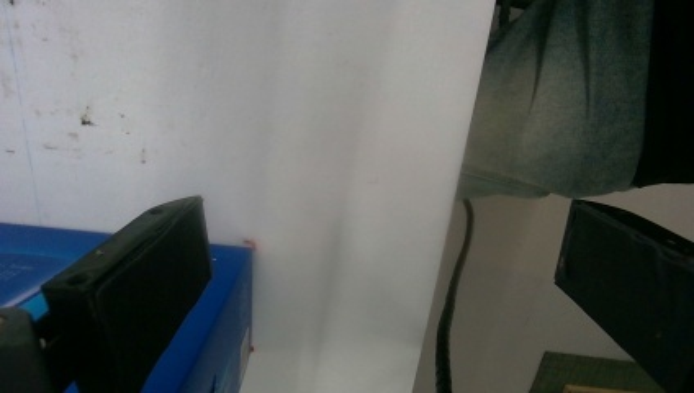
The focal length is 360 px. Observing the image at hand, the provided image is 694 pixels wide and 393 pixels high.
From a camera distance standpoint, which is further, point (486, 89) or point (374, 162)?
point (486, 89)

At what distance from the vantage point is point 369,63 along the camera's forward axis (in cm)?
22.9

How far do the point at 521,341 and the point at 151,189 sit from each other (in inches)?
44.79

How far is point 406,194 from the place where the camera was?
256 millimetres

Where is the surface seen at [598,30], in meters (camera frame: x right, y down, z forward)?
(0.237, -0.157, 0.333)

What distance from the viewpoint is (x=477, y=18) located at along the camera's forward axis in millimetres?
223

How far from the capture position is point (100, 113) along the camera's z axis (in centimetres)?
23.3

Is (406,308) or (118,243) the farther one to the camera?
(406,308)

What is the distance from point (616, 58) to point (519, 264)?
0.76 meters

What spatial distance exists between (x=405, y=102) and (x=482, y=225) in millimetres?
778

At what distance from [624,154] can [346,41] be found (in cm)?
31.7

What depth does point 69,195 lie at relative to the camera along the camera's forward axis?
24.9 centimetres

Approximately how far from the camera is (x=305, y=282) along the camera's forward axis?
0.28 m

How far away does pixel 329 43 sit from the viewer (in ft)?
0.74

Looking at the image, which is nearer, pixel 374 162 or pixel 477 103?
pixel 374 162

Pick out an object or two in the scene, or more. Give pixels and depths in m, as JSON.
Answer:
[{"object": "blue box", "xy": [221, 326], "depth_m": 0.195}]

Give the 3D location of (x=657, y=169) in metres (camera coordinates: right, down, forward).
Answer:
(0.325, -0.029, 0.370)

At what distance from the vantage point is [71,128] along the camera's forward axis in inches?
9.25
